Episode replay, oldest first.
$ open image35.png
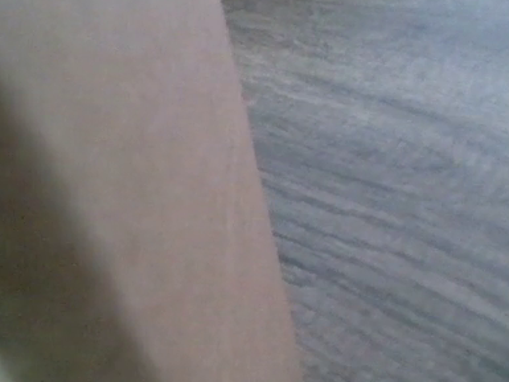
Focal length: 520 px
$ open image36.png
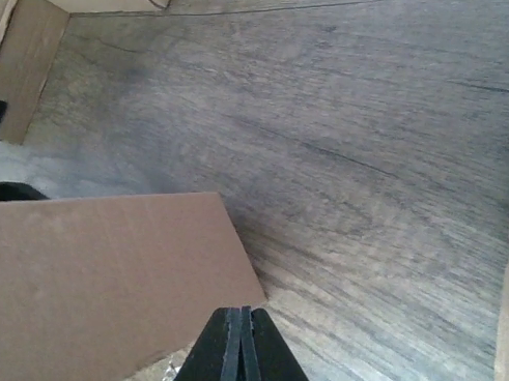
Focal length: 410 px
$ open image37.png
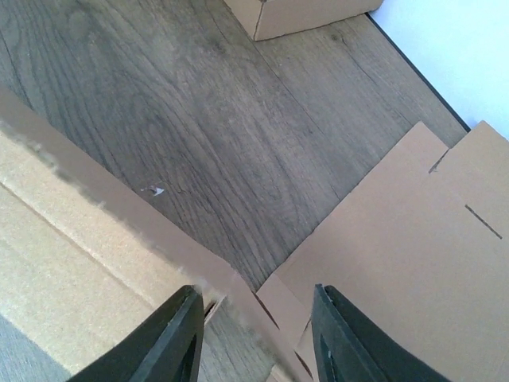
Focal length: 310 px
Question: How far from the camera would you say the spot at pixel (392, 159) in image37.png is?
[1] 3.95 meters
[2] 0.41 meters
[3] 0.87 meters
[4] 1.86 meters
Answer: [2]

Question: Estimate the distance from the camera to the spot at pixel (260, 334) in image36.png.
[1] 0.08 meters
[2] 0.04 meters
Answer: [1]

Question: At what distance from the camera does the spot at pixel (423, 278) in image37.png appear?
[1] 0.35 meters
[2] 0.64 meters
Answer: [1]

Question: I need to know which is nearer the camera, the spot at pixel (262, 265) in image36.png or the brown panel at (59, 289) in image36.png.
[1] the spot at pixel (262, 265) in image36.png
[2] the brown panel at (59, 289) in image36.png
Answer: [2]

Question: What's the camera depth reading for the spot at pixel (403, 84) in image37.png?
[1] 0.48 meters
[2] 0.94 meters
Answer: [1]

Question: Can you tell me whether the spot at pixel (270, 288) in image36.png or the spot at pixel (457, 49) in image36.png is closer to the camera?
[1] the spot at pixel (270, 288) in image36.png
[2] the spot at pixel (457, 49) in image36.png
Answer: [2]

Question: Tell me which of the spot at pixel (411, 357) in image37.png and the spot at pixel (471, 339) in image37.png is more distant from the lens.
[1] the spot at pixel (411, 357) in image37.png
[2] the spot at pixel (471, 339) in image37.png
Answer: [2]

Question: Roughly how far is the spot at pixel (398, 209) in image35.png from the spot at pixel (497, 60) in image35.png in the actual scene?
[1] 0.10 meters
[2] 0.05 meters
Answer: [1]

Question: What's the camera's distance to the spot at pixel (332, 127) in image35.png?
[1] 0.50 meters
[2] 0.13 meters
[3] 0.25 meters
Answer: [3]

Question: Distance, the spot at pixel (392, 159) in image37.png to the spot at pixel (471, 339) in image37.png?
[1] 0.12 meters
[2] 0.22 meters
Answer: [2]

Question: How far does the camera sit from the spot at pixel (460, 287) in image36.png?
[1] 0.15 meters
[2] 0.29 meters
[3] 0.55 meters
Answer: [1]

